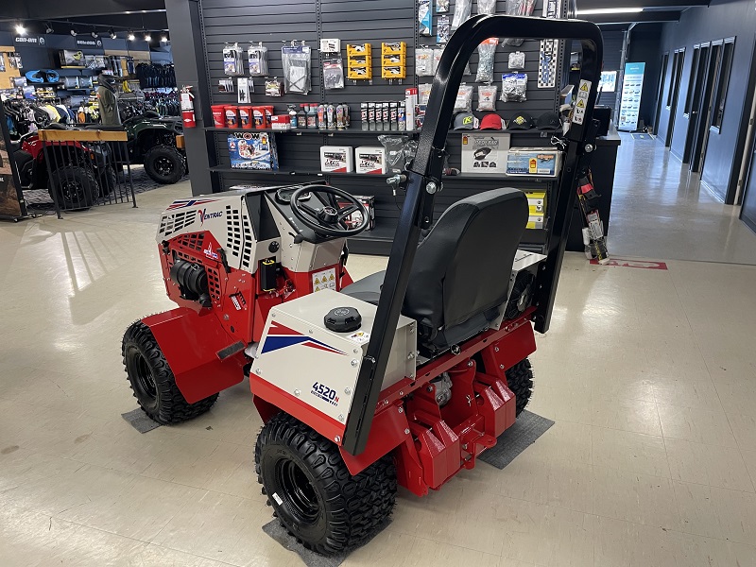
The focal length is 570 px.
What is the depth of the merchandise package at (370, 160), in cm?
548.0
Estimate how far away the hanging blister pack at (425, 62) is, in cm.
521.1
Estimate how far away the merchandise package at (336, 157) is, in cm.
561.7
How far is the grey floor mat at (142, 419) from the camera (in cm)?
292.9
